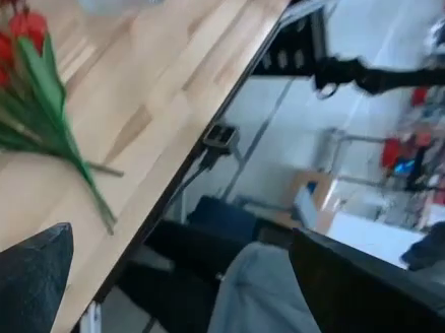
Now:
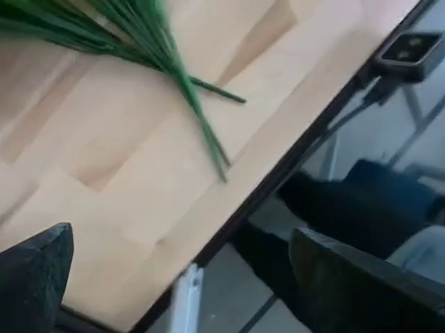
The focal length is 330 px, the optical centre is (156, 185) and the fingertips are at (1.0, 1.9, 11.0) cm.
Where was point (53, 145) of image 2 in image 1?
out of view
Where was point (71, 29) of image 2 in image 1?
[0, 137]
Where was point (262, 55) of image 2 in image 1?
[132, 142]
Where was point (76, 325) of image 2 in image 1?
out of view
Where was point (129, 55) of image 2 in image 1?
[41, 150]
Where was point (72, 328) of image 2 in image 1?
out of view
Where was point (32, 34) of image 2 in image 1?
out of view
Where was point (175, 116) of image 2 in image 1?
[74, 190]
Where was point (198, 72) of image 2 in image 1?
[89, 157]
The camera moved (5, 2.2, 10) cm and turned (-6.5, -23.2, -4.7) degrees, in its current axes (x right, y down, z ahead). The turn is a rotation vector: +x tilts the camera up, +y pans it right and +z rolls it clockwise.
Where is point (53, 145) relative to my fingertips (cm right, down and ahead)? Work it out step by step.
Same point in image 1: out of view, so can't triangulate
Depth by eye ~ 26.4 cm
Right of the camera = (x - centre x) * depth / focal length = (53 - 156) * 26.4 / 330 = -8.2 cm
Down from the camera = (y - centre y) * depth / focal length = (145 - 185) * 26.4 / 330 = -3.2 cm
Offset = (right, down, depth) - fingertips = (-8.2, -3.2, 26.4) - (1.0, 1.9, 11.0) = (-9.2, -5.1, 15.4) cm
Would closing now pinch that exact spot? no
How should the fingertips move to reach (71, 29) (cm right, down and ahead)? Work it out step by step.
Same point in image 1: (0, 137)
Lens distortion: small
Corrected for the turn = (0, 137) rotated by (6.5, 23.2, 4.7) degrees = (148, 97)
Shift in x = 148 - 71 = 77 px
Pixels from centre = 148 - 156 = -8 px
Depth = (focal length * move right - pixels from centre * move ahead) / shift = (330 * 5 - (-8) * 10) / 77 = (1650 - (-80)) / 77 = 1730 / 77 = 22.5 cm
Right of the camera = (x - centre x) * depth / focal length = (71 - 156) * 22.5 / 330 = -5.8 cm
Down from the camera = (y - centre y) * depth / focal length = (29 - 185) * 22.5 / 330 = -10.6 cm
Offset = (right, down, depth) - fingertips = (-5.8, -10.6, 22.5) - (1.0, 1.9, 11.0) = (-6.8, -12.5, 11.5) cm
Would closing now pinch that exact spot? no
